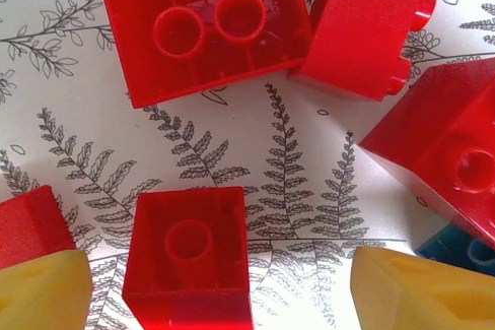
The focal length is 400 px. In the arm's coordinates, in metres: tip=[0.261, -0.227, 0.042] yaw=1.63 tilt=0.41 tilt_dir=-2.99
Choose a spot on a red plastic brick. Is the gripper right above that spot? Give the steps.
Red plastic brick: at (186, 280)
Going straight down, the gripper lands at: (221, 256)
Error right in the picture ≈ -0.008 m
Error up in the picture ≈ -0.007 m
Picture right, in the arm's axes = (cos(yaw), sin(yaw)) = (cos(1.63), sin(1.63)) = (-0.059, 0.998)
Picture up, in the arm's axes = (-sin(yaw), cos(yaw)) = (-0.998, -0.059)
Move = error right × picture right + error up × picture up = -0.008 × (-0.059, 0.998) + (-0.007) × (-0.998, -0.059) = (0.007, -0.008) m
Goal = tip + move = (0.261, -0.227) + (0.007, -0.008) = (0.268, -0.235) m
Length of the move = √(0.007² + (-0.008)²) = 0.011 m
Lined up (within 0.02 m)? 0.011 < 0.02, so yes
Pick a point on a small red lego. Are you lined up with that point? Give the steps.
Small red lego: at (23, 227)
Going straight down, the gripper lands at: (221, 256)
Error right in the picture ≈ -0.057 m
Error up in the picture ≈ 0.003 m
Picture right, in the arm's axes = (cos(yaw), sin(yaw)) = (cos(1.63), sin(1.63)) = (-0.059, 0.998)
Picture up, in the arm's axes = (-sin(yaw), cos(yaw)) = (-0.998, -0.059)
Move = error right × picture right + error up × picture up = -0.057 × (-0.059, 0.998) + 0.003 × (-0.998, -0.059) = (0.000, -0.057) m
Goal = tip + move = (0.261, -0.227) + (0.000, -0.057) = (0.261, -0.284) m
Length of the move = √(0.000² + (-0.057)²) = 0.057 m
Lined up (within 0.02 m)? 0.057 ≥ 0.02, so no
